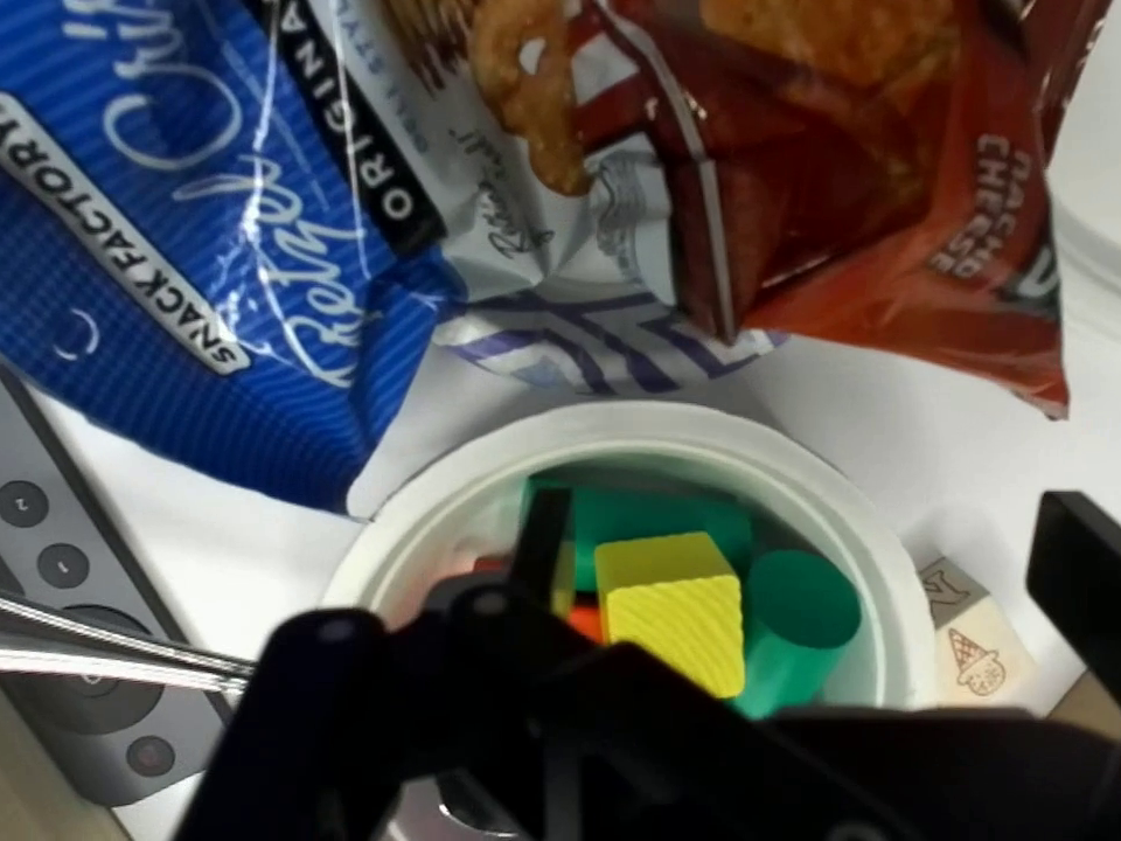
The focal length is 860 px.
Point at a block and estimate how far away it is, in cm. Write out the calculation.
Location: (666, 579)
Edge pixels: (604, 627), (740, 612)
Size in the image = sqrt((740 - 604)^2 + (627 - 612)^2) = 137 px
True size: about 3.1 cm
Depth = focal length * true size / size in the image = 860 * 3.1 / 137 = 19.5 cm
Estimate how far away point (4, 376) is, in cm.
22.6
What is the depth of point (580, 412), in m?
0.195
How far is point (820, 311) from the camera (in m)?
0.153
